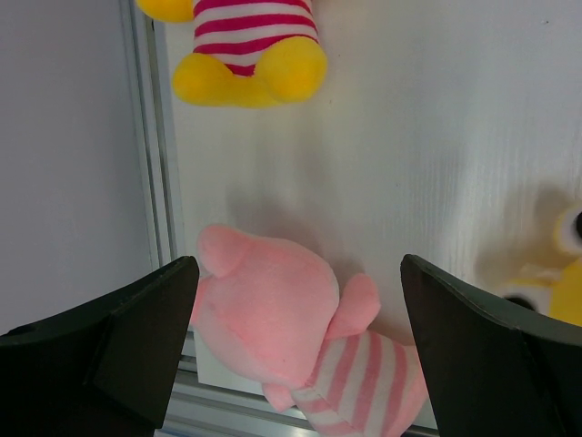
Q: distance between the surface at (25, 149) and the surface at (522, 32)? Tell me briefly.
=> I get 34.7 cm.
Work out how far the surface at (445, 310) is from the camera's viewpoint. Tell me briefly.
=> I'd say 10.5 cm.
From the camera's point of view, is the surface at (103, 138) or the surface at (25, 149) farther away? Tell me briefly.
=> The farther one is the surface at (103, 138).
Distance of the surface at (492, 236) from the lens? Tell me briefly.
=> It's 24.5 cm away.
Find the depth of the surface at (522, 32). Tell me briefly.
=> Maybe 21.5 cm.
What distance separates the surface at (227, 319) from the camera? Tell me briefly.
=> The camera is 22.6 cm from the surface at (227, 319).
